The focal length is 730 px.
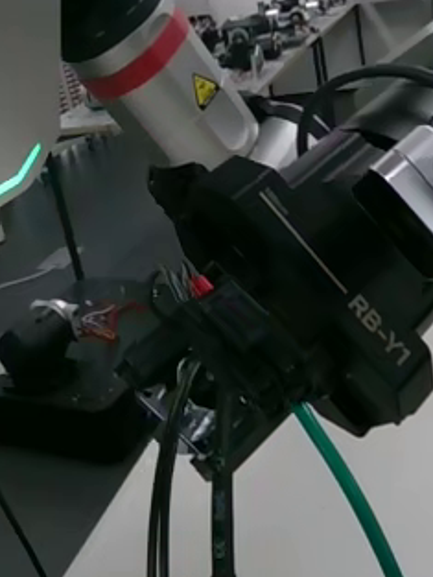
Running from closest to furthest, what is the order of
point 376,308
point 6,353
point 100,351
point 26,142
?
point 376,308 < point 26,142 < point 6,353 < point 100,351

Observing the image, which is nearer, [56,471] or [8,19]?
[8,19]

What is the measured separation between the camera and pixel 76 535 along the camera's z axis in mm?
1846

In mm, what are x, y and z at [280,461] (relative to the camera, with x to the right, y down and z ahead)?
(71, 184, 816)

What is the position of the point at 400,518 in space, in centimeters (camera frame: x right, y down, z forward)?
(17.5, 21.5, 71.0)

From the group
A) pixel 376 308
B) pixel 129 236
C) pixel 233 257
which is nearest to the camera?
pixel 376 308

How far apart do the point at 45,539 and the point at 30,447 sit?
0.353 metres

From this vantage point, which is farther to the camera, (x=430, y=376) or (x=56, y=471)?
(x=56, y=471)

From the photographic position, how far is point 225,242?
28.8 cm

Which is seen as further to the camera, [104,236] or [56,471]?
[104,236]

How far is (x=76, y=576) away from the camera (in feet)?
2.434

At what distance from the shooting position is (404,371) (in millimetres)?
265

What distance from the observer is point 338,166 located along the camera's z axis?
279 mm

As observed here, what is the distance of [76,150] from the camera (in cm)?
459.1

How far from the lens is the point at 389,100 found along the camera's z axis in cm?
31.3

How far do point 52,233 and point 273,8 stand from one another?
2.150m

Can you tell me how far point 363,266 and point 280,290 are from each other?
1.26 inches

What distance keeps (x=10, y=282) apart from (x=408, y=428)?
2.591 m

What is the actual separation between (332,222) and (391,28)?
4.931m

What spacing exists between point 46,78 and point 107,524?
561 millimetres

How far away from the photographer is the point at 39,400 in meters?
2.059

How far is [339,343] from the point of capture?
26.9 centimetres

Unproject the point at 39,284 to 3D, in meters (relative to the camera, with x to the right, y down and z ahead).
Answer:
(-0.726, -0.025, 3.086)
